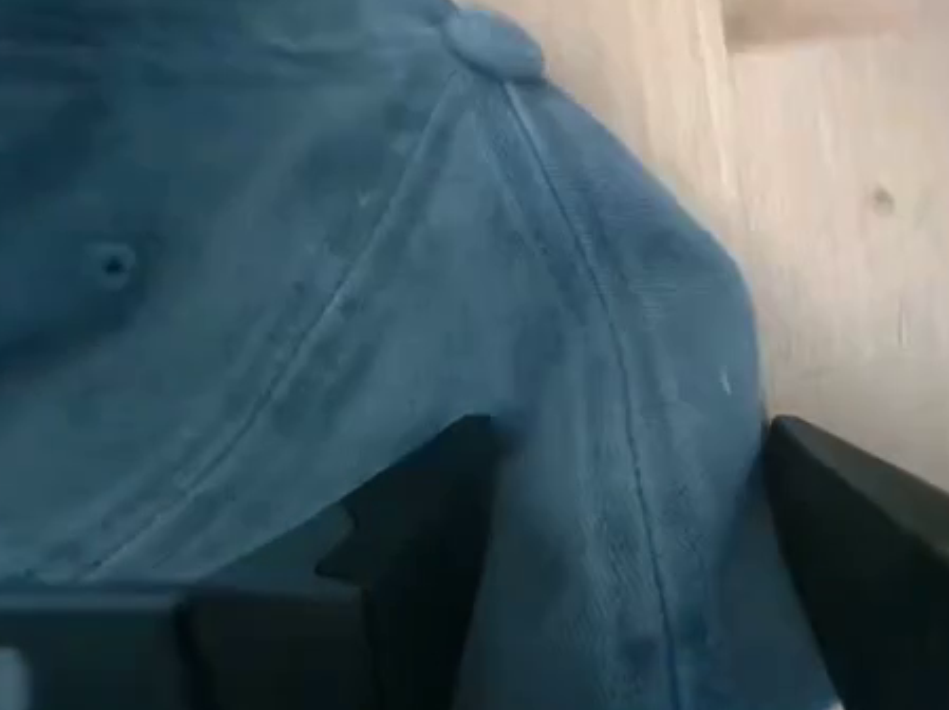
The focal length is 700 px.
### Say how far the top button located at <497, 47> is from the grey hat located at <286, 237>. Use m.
Best guess: 0.04 metres.

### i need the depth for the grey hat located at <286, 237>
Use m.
I'd say 0.10 metres.

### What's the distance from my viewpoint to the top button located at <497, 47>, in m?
0.11 metres or so.

